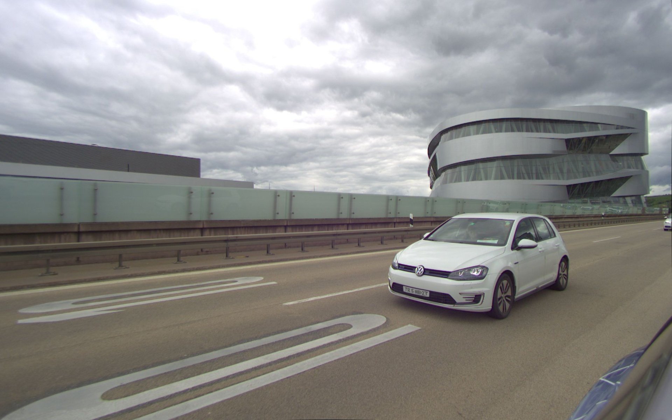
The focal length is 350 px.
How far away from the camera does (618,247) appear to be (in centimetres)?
1357

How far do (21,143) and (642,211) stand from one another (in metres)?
94.9

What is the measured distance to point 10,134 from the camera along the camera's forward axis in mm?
52731

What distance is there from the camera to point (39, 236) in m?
8.02

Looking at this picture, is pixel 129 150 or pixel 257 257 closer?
pixel 257 257

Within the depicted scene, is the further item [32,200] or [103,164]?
[103,164]

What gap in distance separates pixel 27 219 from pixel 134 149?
6574cm

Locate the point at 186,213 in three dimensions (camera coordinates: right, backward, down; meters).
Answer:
(-4.27, -10.20, 0.21)

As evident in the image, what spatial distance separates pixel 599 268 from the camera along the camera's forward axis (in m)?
8.67

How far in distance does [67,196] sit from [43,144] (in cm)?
6243

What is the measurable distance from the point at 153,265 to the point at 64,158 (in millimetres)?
63996

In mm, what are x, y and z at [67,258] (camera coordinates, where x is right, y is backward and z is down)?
(-6357, -8347, 1207)

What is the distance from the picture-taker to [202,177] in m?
67.0

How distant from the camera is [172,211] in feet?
32.5

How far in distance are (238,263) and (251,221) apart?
238cm

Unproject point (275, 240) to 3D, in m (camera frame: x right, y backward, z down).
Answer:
(-1.69, -10.57, 1.02)

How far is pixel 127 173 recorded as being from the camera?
5737 cm

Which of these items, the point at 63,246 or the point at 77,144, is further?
the point at 77,144

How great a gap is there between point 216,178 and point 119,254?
6288 cm

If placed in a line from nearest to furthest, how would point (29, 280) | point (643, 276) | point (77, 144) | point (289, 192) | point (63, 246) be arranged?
point (29, 280) → point (63, 246) → point (643, 276) → point (289, 192) → point (77, 144)

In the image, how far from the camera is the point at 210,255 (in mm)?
10183

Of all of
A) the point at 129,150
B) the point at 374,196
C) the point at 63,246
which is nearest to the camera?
the point at 63,246

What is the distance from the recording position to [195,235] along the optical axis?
33.8 ft
